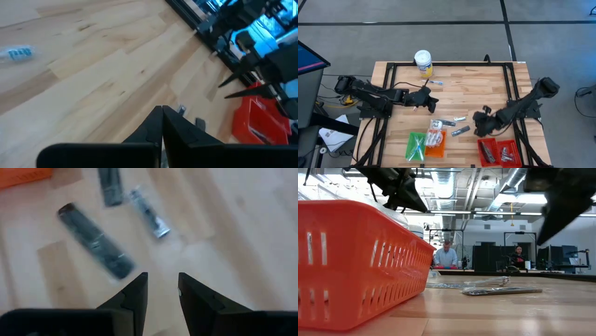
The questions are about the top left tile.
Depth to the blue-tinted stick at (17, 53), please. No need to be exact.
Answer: Estimated at 23 centimetres.
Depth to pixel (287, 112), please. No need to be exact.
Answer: Estimated at 26 centimetres.
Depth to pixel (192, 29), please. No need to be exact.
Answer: Estimated at 56 centimetres.
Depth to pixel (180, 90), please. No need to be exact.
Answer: Estimated at 39 centimetres.
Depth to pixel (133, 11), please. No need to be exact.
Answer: Estimated at 44 centimetres.
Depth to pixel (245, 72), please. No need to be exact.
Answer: Estimated at 30 centimetres.
